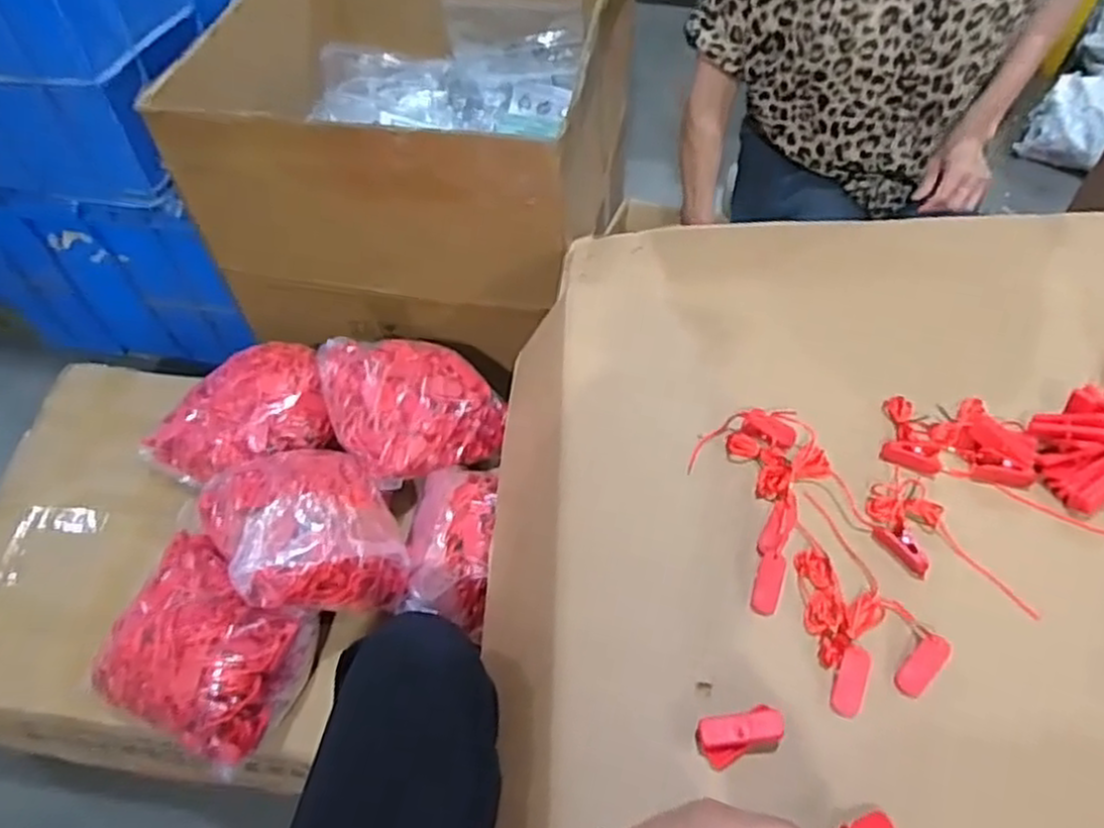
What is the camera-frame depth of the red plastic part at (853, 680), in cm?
56.8
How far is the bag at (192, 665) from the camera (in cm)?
75.1
